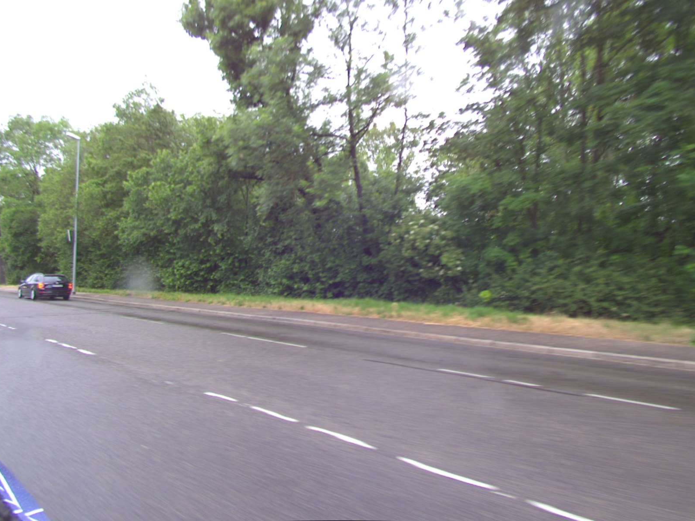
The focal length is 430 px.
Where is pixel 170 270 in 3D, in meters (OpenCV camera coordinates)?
(-10.29, 0.55, 25.14)

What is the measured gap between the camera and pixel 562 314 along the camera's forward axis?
12644mm

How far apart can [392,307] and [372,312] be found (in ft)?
2.39

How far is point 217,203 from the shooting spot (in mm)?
23228

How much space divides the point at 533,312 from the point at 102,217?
99.3ft

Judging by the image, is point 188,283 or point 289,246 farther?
point 188,283

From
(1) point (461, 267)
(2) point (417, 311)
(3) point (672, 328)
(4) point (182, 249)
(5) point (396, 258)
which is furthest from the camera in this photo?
(4) point (182, 249)

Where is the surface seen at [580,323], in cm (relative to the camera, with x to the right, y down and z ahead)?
(597, 157, 1117)

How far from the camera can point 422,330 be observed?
11.8m

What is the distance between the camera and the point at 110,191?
29.5 meters

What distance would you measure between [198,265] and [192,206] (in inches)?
127

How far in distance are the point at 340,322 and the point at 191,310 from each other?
8358 mm

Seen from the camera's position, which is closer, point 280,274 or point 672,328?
point 672,328

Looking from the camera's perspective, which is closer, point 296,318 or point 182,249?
point 296,318

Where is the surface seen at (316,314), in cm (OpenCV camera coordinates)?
(-114, 194, 1580)

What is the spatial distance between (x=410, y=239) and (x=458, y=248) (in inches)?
71.6

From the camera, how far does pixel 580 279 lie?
12.6 meters

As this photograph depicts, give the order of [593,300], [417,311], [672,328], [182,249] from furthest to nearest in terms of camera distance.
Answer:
[182,249], [417,311], [593,300], [672,328]

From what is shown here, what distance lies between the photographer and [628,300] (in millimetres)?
12053

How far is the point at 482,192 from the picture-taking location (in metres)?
14.0

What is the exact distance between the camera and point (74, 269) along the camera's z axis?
35.2m

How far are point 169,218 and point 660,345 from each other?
21081 millimetres

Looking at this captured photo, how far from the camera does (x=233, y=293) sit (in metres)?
23.2
